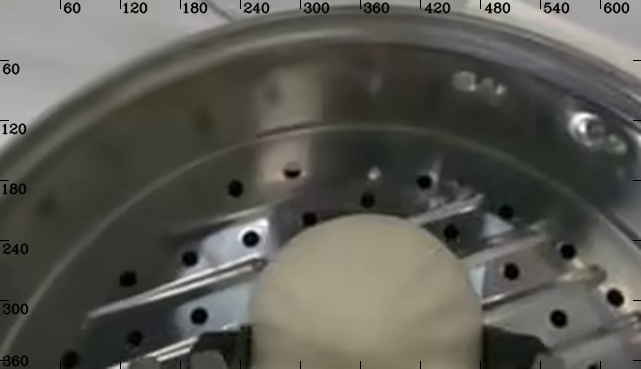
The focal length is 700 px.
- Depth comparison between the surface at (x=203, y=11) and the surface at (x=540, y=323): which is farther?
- The surface at (x=203, y=11) sits farther back.
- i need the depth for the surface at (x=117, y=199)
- 10.3 inches or so.
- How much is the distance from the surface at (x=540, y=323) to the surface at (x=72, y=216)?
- Estimated: 6.8 inches.
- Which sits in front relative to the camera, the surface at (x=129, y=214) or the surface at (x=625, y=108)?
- The surface at (x=625, y=108) is nearer.
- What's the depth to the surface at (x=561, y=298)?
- Approximately 10.2 inches.
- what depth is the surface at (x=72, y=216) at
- Close to 9.6 inches.
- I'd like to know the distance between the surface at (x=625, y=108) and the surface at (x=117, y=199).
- About 7.1 inches.
